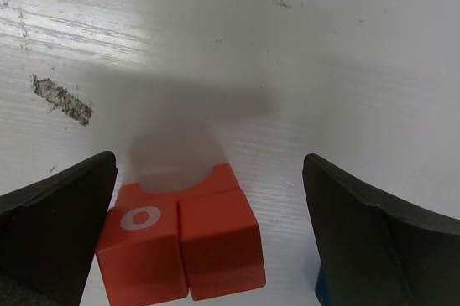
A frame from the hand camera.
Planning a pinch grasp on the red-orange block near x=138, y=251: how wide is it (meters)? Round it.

0.03 meters.

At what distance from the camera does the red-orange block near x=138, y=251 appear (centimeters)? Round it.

12 centimeters.

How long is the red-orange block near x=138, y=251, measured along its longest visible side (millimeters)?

43 millimeters.

